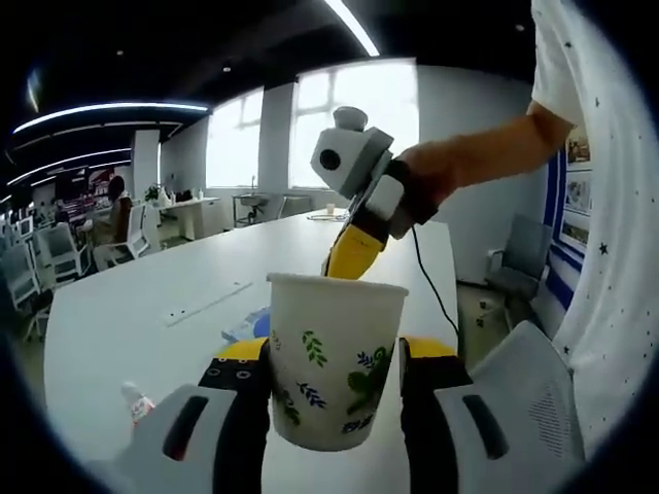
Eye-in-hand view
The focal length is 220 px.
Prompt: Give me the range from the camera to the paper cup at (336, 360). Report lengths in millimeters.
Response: About 71 mm

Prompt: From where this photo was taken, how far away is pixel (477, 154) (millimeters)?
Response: About 188 mm

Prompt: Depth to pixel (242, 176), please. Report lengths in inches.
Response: About 136.1 in

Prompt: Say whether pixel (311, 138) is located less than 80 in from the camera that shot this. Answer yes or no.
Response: No

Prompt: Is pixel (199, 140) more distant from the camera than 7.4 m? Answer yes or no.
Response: No

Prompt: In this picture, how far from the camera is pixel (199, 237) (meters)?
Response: About 3.187 m

